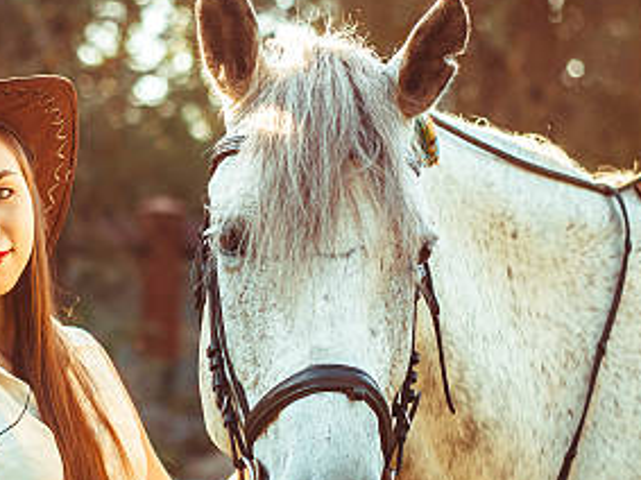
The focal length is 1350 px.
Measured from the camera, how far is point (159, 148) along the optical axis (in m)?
10.0

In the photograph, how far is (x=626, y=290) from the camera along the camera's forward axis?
2.38 m

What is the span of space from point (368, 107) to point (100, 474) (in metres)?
0.72

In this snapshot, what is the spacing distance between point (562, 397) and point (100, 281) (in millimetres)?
7653

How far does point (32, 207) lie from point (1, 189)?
0.24 ft

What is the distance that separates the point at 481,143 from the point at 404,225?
0.56 meters

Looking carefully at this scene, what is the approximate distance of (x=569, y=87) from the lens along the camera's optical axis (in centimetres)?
996

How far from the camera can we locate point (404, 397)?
1.88 meters

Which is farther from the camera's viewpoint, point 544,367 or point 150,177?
point 150,177

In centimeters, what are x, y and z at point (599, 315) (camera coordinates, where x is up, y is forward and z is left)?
(-13, 233, -47)

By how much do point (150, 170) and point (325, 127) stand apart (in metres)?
8.41

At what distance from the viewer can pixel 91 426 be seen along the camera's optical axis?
2196 millimetres

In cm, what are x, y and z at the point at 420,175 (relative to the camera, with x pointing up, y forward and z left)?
(10, 205, -15)

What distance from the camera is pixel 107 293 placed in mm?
9642

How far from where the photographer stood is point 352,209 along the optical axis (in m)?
1.83

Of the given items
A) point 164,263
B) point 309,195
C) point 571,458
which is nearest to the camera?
point 309,195

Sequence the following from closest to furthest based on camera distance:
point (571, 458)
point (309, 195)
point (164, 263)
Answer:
point (309, 195) → point (571, 458) → point (164, 263)

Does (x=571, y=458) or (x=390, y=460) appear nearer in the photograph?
(x=390, y=460)

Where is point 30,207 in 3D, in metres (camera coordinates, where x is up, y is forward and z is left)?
(0.05, 2.16, 0.47)

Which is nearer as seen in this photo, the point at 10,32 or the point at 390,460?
the point at 390,460

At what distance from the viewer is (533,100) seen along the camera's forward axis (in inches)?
377

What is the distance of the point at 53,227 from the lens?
240 centimetres

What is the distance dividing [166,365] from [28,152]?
7.06 meters
